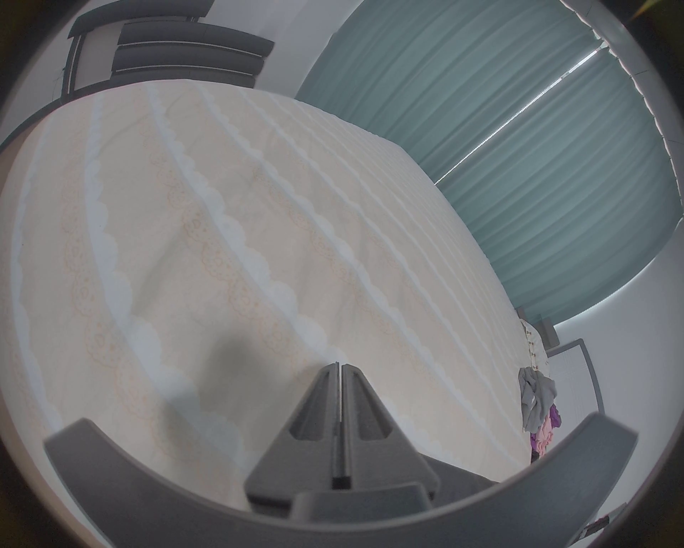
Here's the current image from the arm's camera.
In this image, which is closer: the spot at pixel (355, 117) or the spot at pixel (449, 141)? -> The spot at pixel (449, 141), it seems.
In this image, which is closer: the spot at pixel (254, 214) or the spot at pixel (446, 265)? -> The spot at pixel (254, 214), it seems.
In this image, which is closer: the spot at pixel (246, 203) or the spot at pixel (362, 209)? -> The spot at pixel (246, 203), it seems.
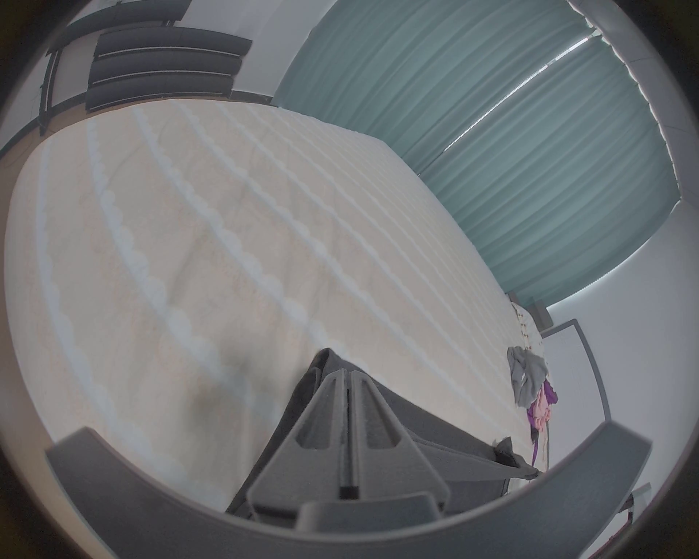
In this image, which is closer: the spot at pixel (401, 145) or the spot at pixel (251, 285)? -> The spot at pixel (251, 285), it seems.
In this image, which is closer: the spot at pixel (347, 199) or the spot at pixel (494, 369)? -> The spot at pixel (347, 199), it seems.
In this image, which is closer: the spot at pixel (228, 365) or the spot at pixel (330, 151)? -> The spot at pixel (228, 365), it seems.
